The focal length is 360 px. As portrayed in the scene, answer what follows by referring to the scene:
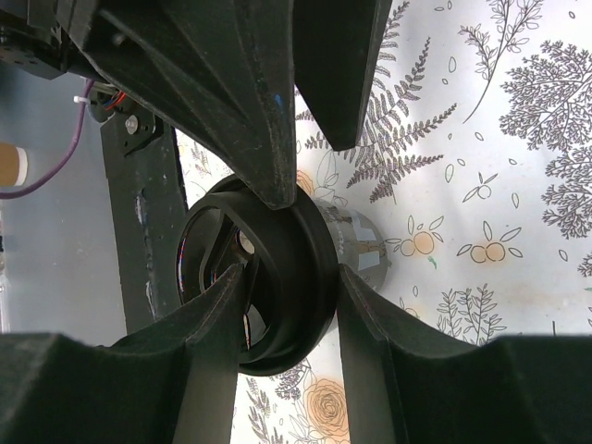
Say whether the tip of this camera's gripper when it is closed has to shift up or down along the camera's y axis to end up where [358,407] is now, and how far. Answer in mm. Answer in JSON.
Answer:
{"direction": "down", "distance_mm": 26}

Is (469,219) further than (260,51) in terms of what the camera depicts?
Yes

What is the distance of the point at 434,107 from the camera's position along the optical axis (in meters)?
0.205

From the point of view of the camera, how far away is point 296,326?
0.447 feet

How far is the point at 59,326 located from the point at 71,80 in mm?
331

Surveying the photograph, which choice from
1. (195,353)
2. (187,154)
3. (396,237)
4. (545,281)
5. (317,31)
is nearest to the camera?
(195,353)

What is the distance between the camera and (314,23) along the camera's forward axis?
0.418 ft

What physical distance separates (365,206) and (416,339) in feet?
0.526

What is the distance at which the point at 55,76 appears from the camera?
337mm

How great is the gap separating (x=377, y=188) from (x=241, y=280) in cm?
12.5

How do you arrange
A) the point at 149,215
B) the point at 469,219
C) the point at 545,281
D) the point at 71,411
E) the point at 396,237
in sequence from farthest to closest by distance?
the point at 149,215 → the point at 396,237 → the point at 469,219 → the point at 545,281 → the point at 71,411

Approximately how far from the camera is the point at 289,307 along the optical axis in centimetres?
13.0

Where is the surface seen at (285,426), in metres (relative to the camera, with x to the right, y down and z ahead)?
(-0.008, 0.147, 0.264)

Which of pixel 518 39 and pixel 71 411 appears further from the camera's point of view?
pixel 518 39

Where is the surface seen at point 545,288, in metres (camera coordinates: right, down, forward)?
(0.120, 0.030, 0.173)

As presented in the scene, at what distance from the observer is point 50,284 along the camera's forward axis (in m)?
0.512

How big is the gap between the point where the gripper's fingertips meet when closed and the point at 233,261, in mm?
26

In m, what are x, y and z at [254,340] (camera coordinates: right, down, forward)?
(-0.016, 0.044, 0.139)

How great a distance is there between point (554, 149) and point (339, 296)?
0.432ft

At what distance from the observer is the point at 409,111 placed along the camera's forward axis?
0.213 metres

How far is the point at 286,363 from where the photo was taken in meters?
0.144

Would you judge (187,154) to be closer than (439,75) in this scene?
No

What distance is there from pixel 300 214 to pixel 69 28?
0.290 ft

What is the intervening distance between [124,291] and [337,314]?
32.7 cm

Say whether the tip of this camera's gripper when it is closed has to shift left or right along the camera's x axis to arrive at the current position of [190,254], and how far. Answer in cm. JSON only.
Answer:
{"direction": "left", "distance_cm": 4.8}

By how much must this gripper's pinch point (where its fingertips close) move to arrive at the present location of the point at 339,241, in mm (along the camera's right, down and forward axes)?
(19, -13, 1)

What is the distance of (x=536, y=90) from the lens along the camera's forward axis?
6.95 inches
